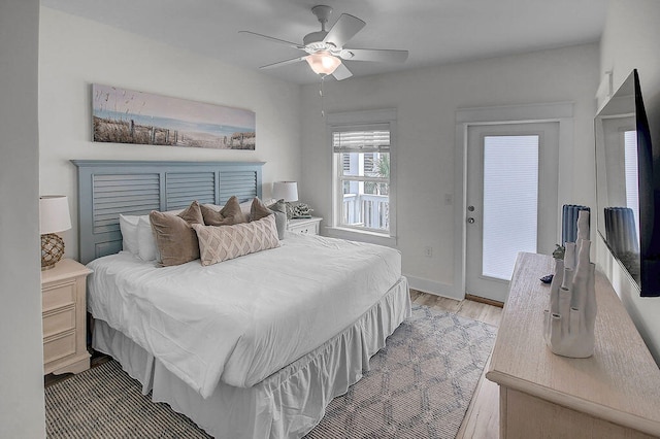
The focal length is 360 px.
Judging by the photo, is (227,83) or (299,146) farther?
(299,146)

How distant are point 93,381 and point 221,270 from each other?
3.71 feet

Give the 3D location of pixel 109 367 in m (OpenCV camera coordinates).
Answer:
(-1.61, 1.08, 2.64)

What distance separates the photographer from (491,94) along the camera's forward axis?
11.9 ft

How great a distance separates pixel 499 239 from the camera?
3.80 metres

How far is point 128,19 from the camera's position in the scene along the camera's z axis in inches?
110

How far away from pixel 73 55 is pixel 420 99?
10.6 feet

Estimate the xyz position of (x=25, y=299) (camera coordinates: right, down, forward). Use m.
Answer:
(-0.64, 0.17, 0.76)

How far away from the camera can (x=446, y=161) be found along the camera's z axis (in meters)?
3.94

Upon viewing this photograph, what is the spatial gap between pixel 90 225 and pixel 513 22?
367 centimetres

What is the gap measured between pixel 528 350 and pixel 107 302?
258 cm

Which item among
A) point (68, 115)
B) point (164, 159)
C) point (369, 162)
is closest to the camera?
point (68, 115)

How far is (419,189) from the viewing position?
4176 millimetres

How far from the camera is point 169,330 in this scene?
2021 mm

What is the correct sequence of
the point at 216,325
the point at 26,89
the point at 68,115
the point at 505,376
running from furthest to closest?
the point at 68,115 > the point at 216,325 > the point at 505,376 > the point at 26,89

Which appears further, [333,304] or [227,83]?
[227,83]

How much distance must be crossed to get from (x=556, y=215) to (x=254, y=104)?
11.3 feet

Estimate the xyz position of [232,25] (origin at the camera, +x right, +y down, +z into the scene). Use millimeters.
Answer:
(-776, -1548, 2881)

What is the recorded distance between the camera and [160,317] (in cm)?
209

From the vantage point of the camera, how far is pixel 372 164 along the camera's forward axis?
466 centimetres

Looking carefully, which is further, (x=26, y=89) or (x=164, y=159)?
(x=164, y=159)

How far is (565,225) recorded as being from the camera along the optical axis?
7.74ft

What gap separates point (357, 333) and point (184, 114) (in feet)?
8.65
